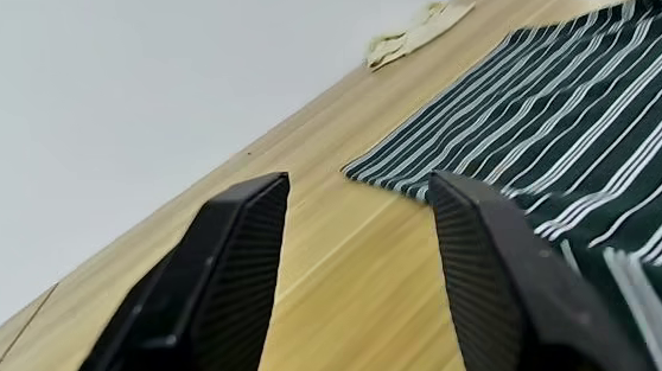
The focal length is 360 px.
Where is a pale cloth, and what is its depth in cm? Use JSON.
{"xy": [439, 17], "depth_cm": 66.9}
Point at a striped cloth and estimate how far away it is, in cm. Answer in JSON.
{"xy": [589, 117], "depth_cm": 23.6}
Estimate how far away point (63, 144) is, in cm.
55.4
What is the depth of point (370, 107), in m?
0.49
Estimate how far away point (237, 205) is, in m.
0.07
